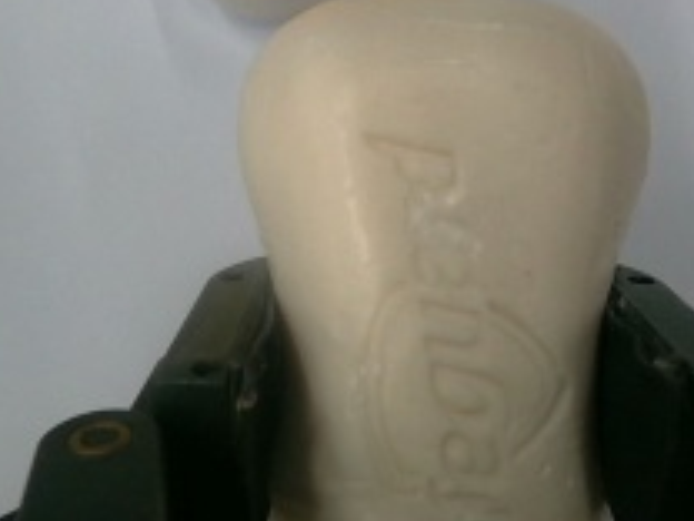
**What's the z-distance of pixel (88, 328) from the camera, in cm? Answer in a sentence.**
The depth of pixel (88, 328) is 20.9 cm.

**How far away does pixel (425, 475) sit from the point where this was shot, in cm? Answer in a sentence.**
Looking through the camera, pixel (425, 475) is about 7.6 cm away.

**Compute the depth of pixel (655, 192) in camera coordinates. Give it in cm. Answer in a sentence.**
Looking through the camera, pixel (655, 192) is about 21.1 cm away.

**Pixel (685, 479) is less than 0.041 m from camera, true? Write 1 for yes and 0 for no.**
0

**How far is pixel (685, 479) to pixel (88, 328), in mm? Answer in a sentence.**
The real-world distance between pixel (685, 479) and pixel (88, 328) is approximately 175 mm.

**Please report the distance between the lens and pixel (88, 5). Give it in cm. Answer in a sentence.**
The depth of pixel (88, 5) is 21.7 cm.

